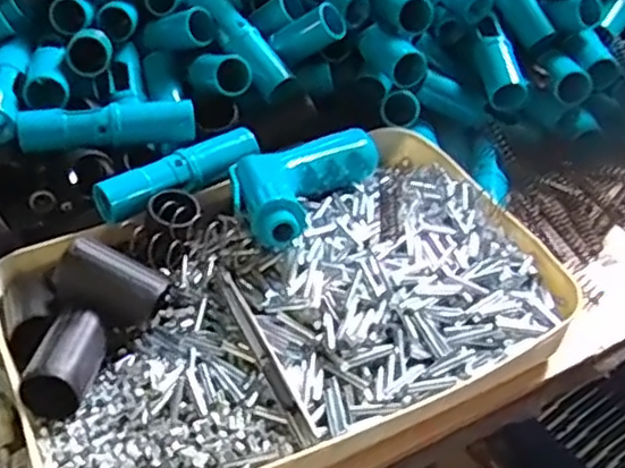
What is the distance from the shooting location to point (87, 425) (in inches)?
15.70

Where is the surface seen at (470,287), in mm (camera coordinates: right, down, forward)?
(94, 32, 441)

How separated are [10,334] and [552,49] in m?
0.489

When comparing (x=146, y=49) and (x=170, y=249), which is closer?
(x=170, y=249)

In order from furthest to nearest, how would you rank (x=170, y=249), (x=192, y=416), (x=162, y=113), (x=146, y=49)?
(x=146, y=49) → (x=162, y=113) → (x=170, y=249) → (x=192, y=416)

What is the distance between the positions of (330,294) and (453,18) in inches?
12.65

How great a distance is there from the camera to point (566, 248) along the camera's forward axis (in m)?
0.548

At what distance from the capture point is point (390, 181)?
520 millimetres

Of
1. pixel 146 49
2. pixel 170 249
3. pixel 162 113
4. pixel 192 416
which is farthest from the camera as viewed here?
pixel 146 49

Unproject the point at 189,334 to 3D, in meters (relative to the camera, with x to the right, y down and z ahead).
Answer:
(-0.073, 0.059, 0.438)

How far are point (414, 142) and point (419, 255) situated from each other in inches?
5.41

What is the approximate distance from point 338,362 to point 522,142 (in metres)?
0.312

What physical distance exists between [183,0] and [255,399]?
0.349 m

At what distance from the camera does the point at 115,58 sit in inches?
23.15

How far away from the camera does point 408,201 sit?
503mm

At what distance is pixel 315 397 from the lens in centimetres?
39.8

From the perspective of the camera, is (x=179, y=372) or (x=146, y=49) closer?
(x=179, y=372)

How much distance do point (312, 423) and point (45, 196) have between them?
0.261 metres

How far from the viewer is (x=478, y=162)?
60.0cm

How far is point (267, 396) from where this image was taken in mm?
399

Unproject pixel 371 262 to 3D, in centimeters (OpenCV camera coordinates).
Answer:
(3.6, 1.7, 45.1)

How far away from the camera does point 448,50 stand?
646 mm

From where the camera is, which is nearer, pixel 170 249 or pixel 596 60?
pixel 170 249
